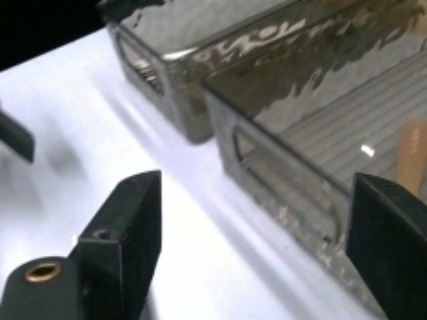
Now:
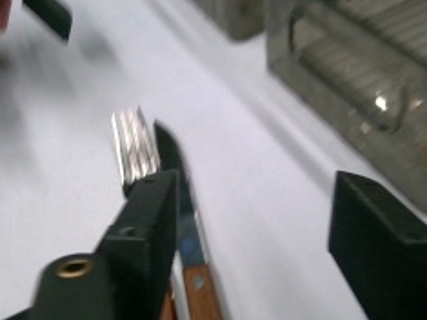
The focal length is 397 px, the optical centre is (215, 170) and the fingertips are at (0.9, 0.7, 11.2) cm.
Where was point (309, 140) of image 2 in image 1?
[266, 246]
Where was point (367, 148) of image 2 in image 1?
[320, 253]
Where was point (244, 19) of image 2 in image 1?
[200, 121]
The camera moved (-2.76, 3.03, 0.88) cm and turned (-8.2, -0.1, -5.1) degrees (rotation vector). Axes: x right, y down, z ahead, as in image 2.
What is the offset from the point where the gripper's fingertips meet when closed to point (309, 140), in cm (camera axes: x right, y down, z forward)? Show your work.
In image 1: (266, 246)
Lens distortion: small
Corrected for the turn = (266, 246) rotated by (8.2, 0.1, 5.1) degrees = (261, 193)
Parallax in y = 193 − 140 = 53 px
Pixels from centre = 193 − 170 = 23 px
Depth = (focal length × move down − pixels from centre × move ahead) ÷ parallax = (397 × 3.03 − 23 × 0.88) ÷ 53 = (1202.91 − 20.24) ÷ 53 = 1182.67 ÷ 53 = 22.3 cm
Right of the camera = (x − centre x) × depth ÷ focal length = (309 − 215) × 22.3 ÷ 397 = 5.3 cm
Down from the camera = (y − centre y) × depth ÷ focal length = (140 − 170) × 22.3 ÷ 397 = -1.7 cm
Offset = (right, down, depth) − fingertips = (5.3, -1.7, 22.3) − (0.9, 0.7, 11.2) = (4.4, -2.4, 11.1) cm
If I closed now, would that point be between the fingertips? no
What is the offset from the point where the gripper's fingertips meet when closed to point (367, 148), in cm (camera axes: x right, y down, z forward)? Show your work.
In image 1: (320, 253)
Lens distortion: small
Corrected for the turn = (320, 253) rotated by (8.2, 0.1, 5.1) degrees = (313, 204)
Parallax in y = 204 − 148 = 56 px
Pixels from centre = 204 − 170 = 34 px
Depth = (focal length × move down − pixels from centre × move ahead) ÷ parallax = (397 × 3.03 − 34 × 0.88) ÷ 56 = (1202.91 − 29.92) ÷ 56 = 1172.99 ÷ 56 = 20.9 cm
Right of the camera = (x − centre x) × depth ÷ focal length = (367 − 215) × 20.9 ÷ 397 = 8.0 cm
Down from the camera = (y − centre y) × depth ÷ focal length = (148 − 170) × 20.9 ÷ 397 = -1.2 cm
Offset = (right, down, depth) − fingertips = (8.0, -1.2, 20.9) − (0.9, 0.7, 11.2) = (7.1, -1.9, 9.7) cm
If I closed now, would that point be between the fingertips? no
